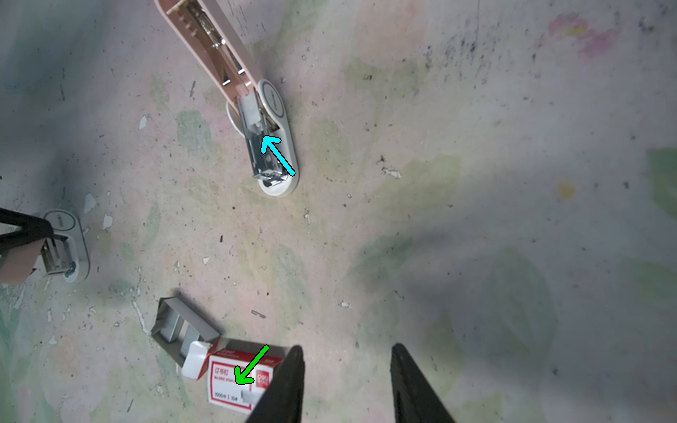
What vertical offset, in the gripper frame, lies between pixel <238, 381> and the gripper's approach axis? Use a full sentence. Relative to where the jaws point in the wrist view, pixel <238, 381> is 6.5 cm down.
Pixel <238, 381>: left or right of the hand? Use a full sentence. Aligning the TCP with pixel <238, 381> requires a shift to the left.
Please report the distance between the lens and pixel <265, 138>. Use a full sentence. Pixel <265, 138> sits 14.4 cm from the camera.
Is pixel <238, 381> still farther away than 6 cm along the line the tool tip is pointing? No.
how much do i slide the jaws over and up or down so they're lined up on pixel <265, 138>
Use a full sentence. The gripper is lined up with pixel <265, 138> once it moves 4.6 cm to the left and 6.4 cm up.
